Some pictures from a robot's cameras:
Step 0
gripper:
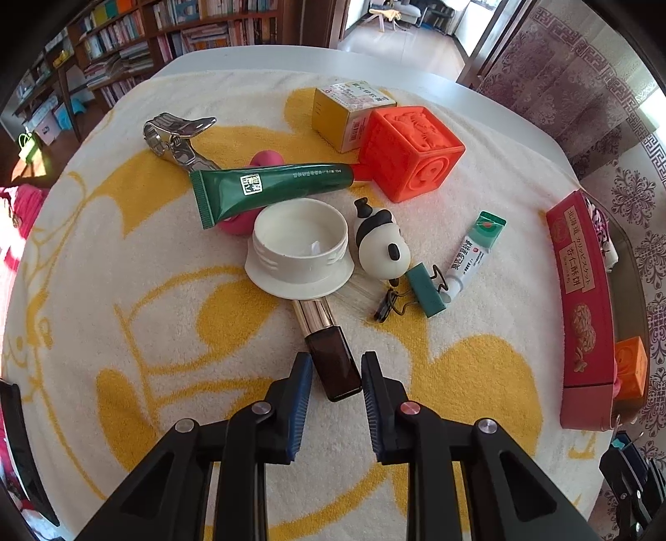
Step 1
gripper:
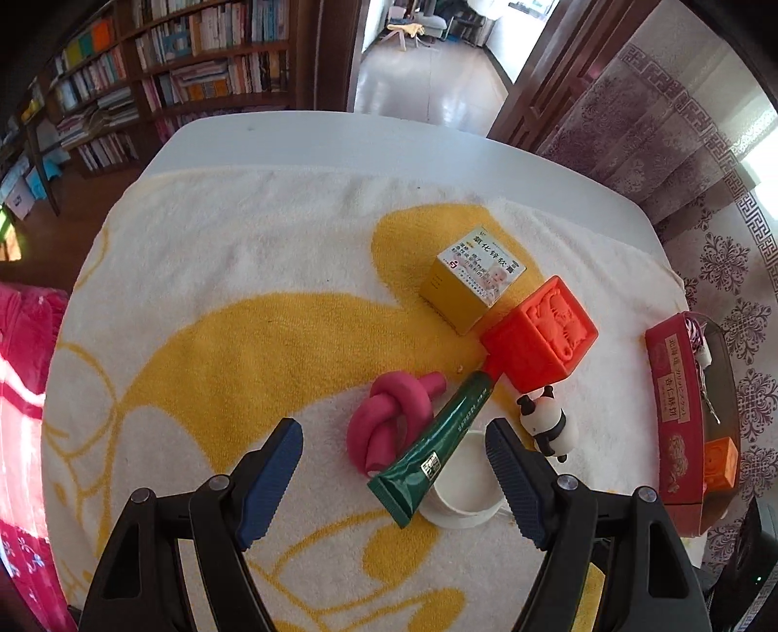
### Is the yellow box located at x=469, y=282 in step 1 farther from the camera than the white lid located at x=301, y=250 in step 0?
yep

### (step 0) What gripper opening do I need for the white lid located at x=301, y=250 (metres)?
0.055 metres

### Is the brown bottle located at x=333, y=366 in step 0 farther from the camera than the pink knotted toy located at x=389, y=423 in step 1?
nope

